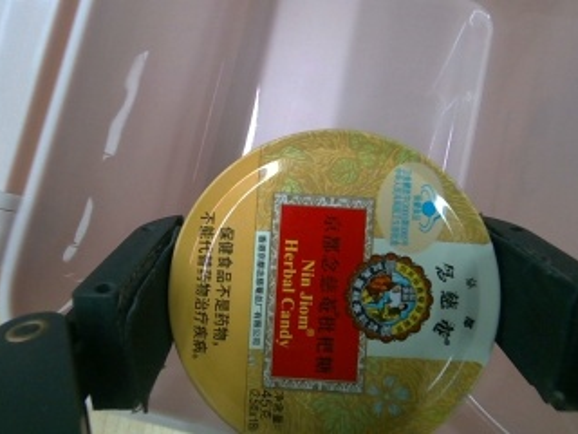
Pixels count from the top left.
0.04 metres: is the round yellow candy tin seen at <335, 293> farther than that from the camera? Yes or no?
Yes.
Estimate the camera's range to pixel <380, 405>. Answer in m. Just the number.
0.075
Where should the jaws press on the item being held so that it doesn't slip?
On opposite sides of its round rim.
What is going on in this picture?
A gripper with two dark jaws is holding a round, gold-coloured tin of Nin Jiom Herbal Candy. Behind it is a pale pinkish plastic container with shiny, smooth surfaces.
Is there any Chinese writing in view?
Yes, there is.
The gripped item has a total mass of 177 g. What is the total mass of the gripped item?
177 g
